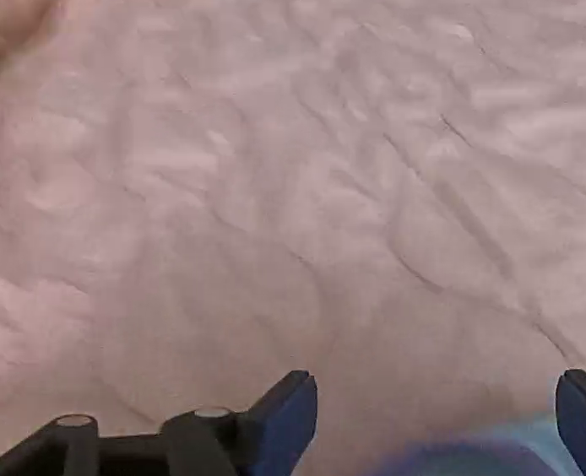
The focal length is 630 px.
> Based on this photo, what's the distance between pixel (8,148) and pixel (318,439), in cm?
Just about 23.5 cm.
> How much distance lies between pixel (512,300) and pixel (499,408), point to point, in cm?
I get 4.3 cm.
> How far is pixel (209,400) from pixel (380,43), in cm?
24.5 cm or so.
